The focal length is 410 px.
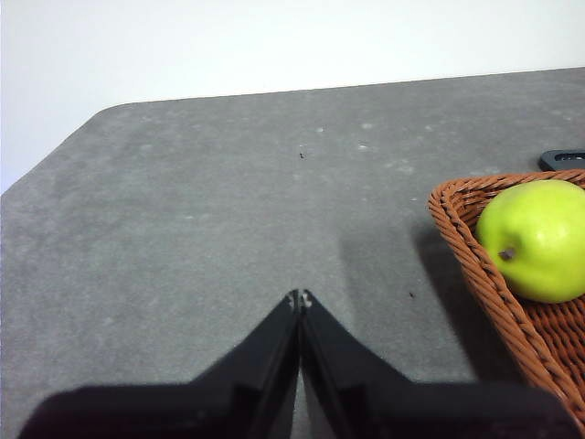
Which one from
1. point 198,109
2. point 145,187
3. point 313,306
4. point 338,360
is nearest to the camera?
point 338,360

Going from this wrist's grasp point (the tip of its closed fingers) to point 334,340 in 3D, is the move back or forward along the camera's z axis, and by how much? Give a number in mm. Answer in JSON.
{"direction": "back", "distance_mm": 37}

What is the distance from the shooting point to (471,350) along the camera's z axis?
0.252 m

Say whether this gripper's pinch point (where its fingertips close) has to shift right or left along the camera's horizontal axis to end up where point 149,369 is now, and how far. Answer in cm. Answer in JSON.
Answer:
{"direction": "left", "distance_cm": 9.2}

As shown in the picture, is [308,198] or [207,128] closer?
[308,198]

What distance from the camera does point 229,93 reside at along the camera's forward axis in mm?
732

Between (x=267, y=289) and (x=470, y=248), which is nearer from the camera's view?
(x=470, y=248)

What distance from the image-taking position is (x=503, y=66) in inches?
28.64

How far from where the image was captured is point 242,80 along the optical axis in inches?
28.35

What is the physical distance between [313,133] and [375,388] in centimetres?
52.5

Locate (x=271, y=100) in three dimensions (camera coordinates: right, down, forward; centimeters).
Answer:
(-4.8, -20.2, 69.9)

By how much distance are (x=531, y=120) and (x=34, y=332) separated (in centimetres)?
58.9

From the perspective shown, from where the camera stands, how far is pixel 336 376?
8.0cm

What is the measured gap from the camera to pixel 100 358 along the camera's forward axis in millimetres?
267

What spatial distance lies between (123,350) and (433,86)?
626 millimetres

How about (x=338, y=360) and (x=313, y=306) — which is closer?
(x=338, y=360)

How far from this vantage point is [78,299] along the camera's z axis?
0.315 metres

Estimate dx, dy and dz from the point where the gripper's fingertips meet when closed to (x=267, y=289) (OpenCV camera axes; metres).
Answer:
(-0.024, 0.025, 0.177)

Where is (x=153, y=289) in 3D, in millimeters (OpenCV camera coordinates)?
(-112, 53, 318)

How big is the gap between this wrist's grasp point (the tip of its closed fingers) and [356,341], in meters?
0.039

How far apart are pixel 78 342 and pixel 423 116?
50.0 centimetres

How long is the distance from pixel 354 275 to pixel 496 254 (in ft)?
0.351

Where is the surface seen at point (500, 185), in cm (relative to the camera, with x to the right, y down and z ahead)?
(14.1, -2.5, 29.3)

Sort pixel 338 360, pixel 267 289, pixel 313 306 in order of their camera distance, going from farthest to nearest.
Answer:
pixel 267 289, pixel 313 306, pixel 338 360

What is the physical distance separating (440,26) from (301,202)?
46.8 centimetres

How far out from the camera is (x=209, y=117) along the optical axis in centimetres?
64.9

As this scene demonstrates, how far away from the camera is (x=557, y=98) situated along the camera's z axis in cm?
60.9
